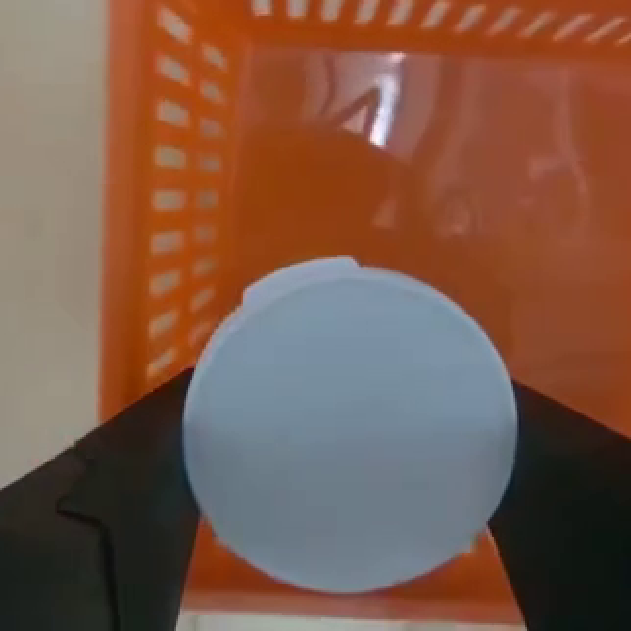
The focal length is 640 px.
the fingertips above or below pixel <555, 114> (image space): below
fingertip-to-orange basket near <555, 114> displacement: 0.051m right, 0.041m up and 0.050m forward
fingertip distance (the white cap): 0.025m
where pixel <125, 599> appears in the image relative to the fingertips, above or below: below
